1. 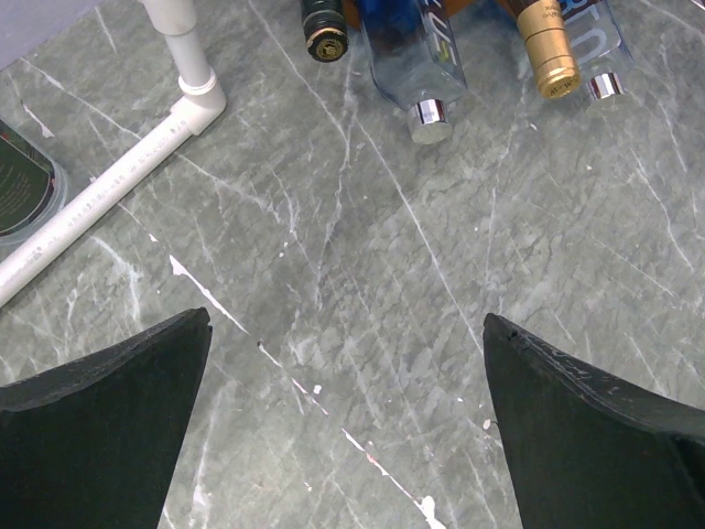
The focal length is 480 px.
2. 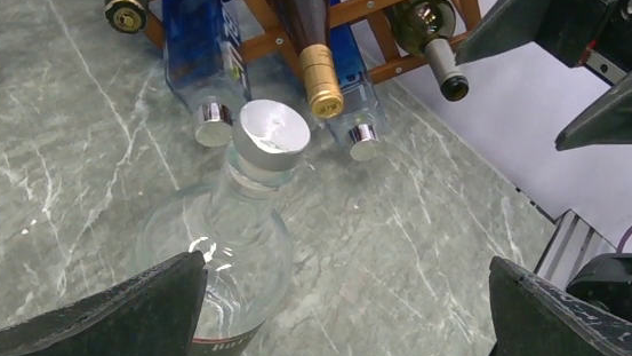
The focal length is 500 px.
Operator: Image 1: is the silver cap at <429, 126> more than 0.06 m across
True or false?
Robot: False.
